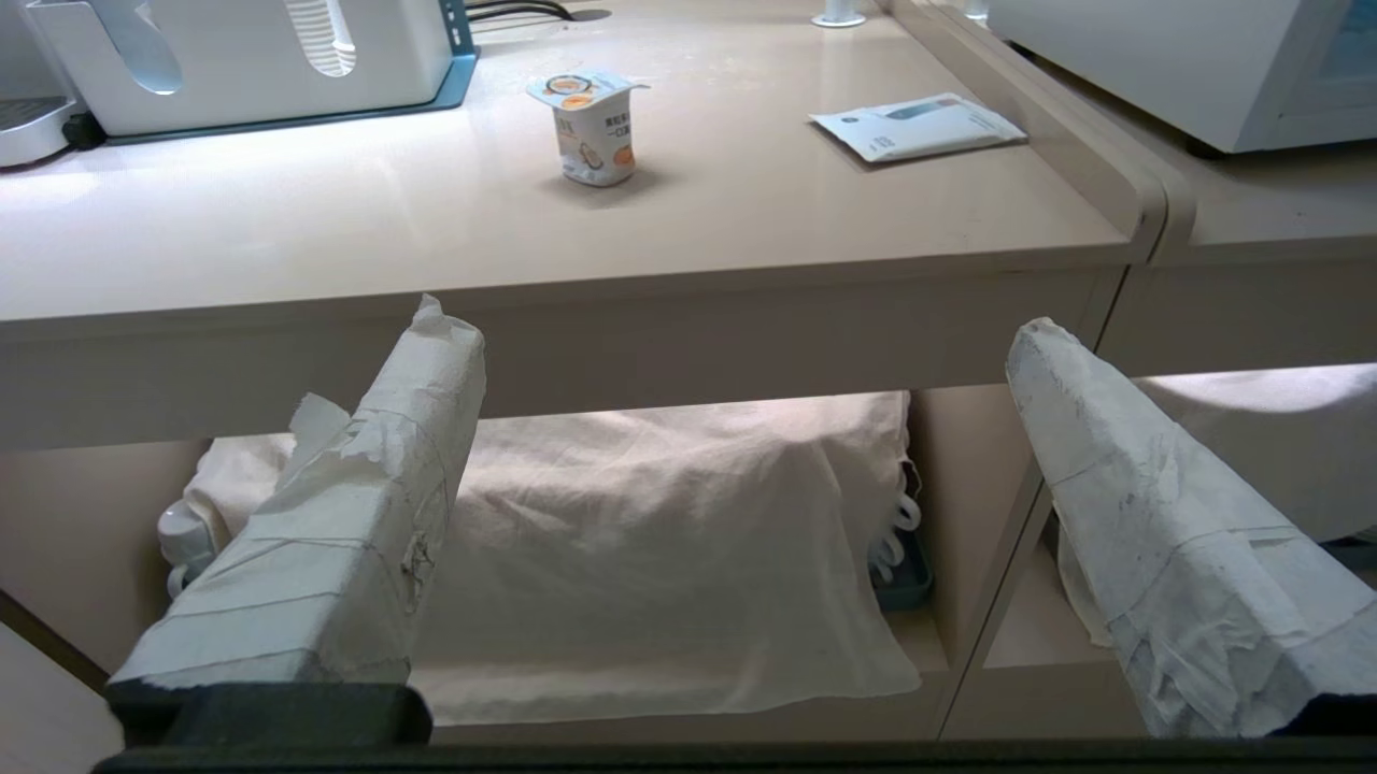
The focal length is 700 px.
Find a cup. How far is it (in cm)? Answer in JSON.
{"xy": [590, 127], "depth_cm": 43.7}
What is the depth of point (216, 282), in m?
0.395
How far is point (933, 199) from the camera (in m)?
0.420
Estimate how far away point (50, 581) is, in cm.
59.5
